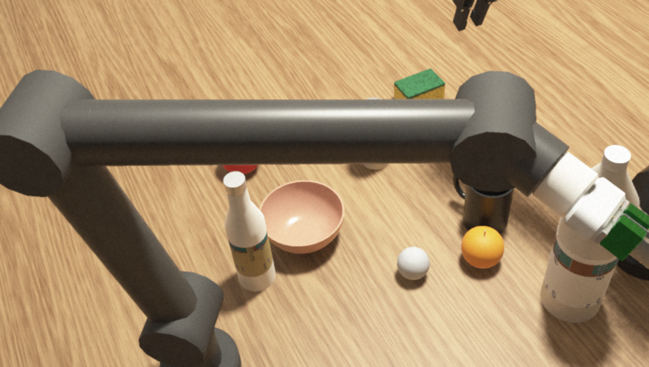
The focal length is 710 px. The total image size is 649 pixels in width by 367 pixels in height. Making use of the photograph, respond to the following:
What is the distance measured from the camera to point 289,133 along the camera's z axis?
2.293 feet

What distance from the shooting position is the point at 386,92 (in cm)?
143.9

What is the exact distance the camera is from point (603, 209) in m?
0.686

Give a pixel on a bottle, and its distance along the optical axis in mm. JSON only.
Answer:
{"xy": [247, 236], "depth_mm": 1032}

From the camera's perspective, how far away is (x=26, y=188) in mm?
703

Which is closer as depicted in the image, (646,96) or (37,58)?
(646,96)

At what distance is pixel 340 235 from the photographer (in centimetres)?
119.9

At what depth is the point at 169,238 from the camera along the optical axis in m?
1.219

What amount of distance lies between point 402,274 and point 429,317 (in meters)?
0.079

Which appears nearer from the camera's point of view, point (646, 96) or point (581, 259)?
point (581, 259)

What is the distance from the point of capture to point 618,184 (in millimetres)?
869

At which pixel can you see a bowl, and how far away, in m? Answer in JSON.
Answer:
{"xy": [302, 215], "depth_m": 1.226}

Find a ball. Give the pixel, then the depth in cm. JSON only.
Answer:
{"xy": [413, 263], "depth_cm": 109.3}

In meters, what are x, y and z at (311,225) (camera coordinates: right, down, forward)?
(-0.022, 0.072, 1.212)

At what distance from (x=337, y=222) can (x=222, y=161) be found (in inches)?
19.60

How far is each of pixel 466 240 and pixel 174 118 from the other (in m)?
0.578

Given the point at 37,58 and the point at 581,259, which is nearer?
the point at 581,259

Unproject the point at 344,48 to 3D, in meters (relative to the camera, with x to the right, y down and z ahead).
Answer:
(0.043, -0.294, 1.549)

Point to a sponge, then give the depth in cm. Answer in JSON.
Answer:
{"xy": [420, 86], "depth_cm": 138.3}

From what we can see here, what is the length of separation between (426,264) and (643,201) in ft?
1.063

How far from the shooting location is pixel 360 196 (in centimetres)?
125.5
